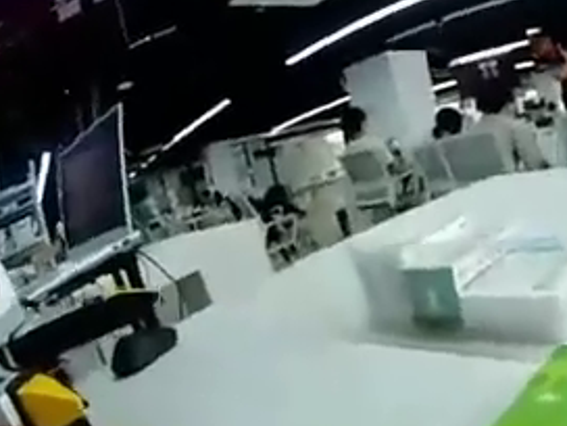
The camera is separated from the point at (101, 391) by 484 mm.
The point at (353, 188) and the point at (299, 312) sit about 3313 mm from each other.
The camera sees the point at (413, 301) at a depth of 338 mm.
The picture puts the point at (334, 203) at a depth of 4721 mm.
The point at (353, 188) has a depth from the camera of 3762 mm.
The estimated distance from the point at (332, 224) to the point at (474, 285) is 4394 mm.
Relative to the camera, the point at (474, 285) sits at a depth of 307 mm.
